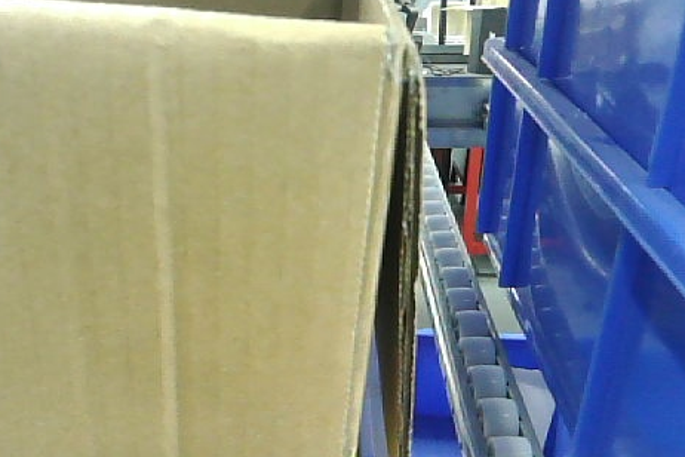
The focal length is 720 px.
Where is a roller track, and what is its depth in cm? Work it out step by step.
Position in the image: (497, 429)
Edge pixels: (456, 428), (523, 403)
Apparent span = sqrt((523 - 456)^2 + (428 - 403)^2) = 72 px
Physical span ≈ 4.6 cm
Distance = focal length * physical span / apparent span = 720 * 4.6 / 72 = 46.0 cm
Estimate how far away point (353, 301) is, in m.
0.178
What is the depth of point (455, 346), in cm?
52.9
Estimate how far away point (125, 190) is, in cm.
16.3
